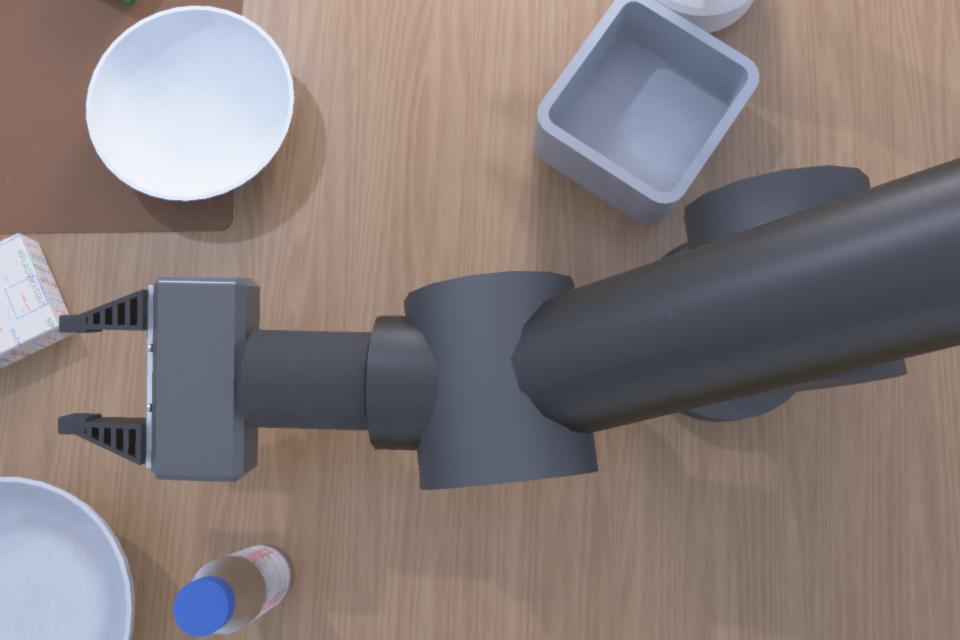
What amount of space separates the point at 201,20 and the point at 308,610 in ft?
1.45

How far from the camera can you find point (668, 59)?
62.8cm

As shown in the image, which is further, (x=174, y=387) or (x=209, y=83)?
(x=209, y=83)

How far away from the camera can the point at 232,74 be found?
0.63 metres

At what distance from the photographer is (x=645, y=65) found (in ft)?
2.08

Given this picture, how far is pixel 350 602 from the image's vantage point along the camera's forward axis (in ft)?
1.86

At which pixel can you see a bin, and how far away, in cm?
[642, 108], 62.6 cm

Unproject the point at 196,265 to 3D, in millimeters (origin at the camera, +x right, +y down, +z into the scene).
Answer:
(-214, -41, 609)

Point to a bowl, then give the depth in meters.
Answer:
(190, 103), 0.626 meters

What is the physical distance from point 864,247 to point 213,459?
34.9 cm

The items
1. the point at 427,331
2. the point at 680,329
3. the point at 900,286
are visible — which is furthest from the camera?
the point at 427,331

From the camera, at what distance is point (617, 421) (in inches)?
16.27

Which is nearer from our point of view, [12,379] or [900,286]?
[900,286]

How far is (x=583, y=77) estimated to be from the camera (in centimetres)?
61.9

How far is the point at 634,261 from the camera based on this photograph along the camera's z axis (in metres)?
0.61

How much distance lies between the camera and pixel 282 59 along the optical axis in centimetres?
59.9

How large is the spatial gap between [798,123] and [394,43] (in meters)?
0.32

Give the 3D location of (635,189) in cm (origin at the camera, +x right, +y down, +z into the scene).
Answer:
(10.9, -9.1, 56.4)

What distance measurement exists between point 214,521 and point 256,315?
18.7 centimetres
